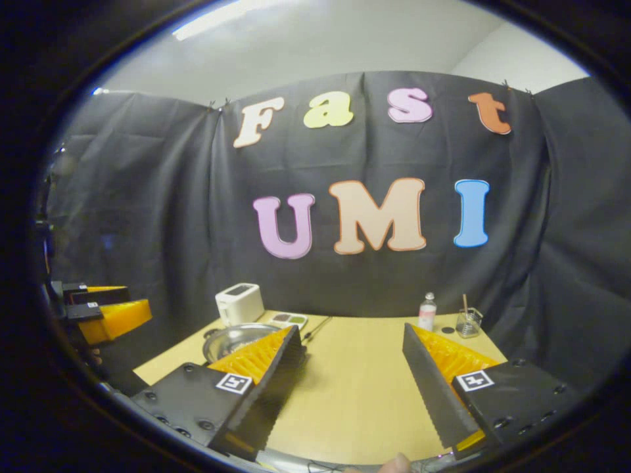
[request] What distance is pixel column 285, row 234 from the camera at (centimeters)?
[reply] Approximately 90.0 centimeters.
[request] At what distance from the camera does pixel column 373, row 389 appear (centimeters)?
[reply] Approximately 40.3 centimeters.
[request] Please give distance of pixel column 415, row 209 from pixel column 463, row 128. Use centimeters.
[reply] Approximately 49.3 centimeters.
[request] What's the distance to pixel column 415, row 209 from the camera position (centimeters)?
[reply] Approximately 73.4 centimeters.
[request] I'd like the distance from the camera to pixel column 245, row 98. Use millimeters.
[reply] Approximately 971 millimeters.
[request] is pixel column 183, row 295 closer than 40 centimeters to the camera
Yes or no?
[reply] No.
